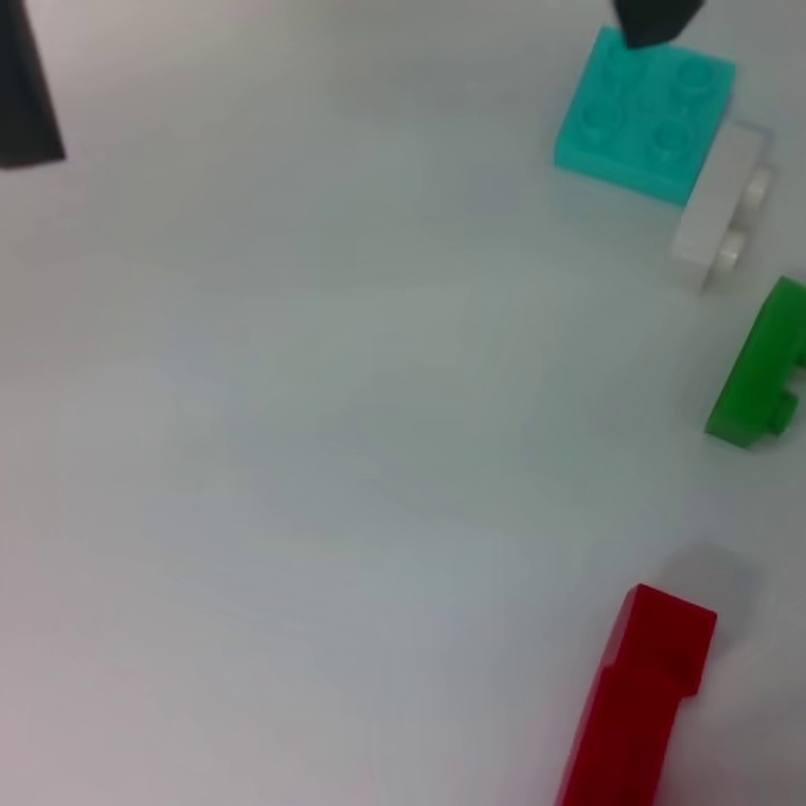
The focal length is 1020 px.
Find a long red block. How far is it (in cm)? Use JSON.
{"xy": [636, 698], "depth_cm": 18.8}
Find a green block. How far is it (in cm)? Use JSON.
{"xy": [766, 365], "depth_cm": 20.4}
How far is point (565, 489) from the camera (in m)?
0.212
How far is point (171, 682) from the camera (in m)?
0.206
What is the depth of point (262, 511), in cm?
21.5
